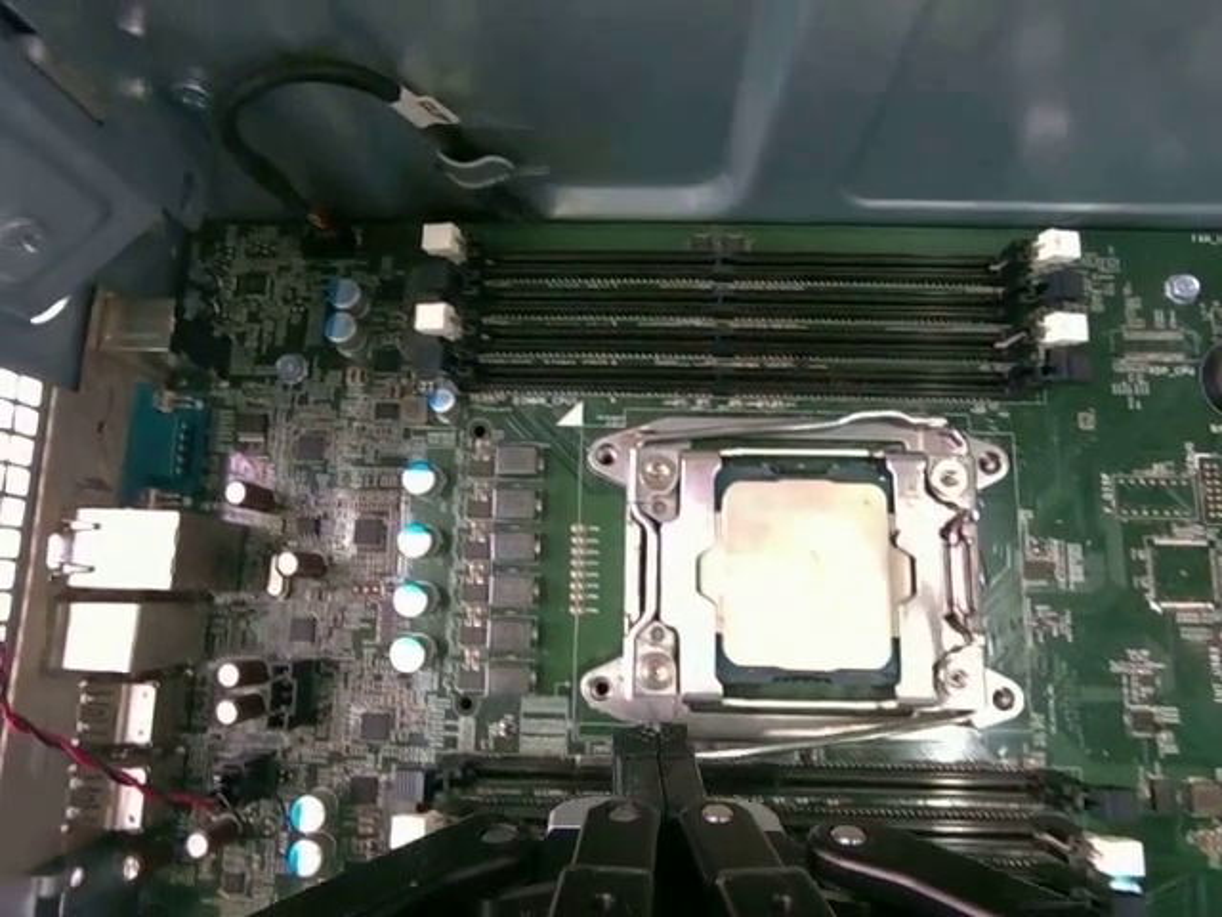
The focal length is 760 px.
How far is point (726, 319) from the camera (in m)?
0.192
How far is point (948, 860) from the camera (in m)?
0.102
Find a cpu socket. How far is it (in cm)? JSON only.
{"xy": [804, 574], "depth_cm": 17.4}
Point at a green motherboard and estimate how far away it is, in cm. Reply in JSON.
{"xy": [1100, 553], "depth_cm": 18.1}
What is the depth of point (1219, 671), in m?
0.176
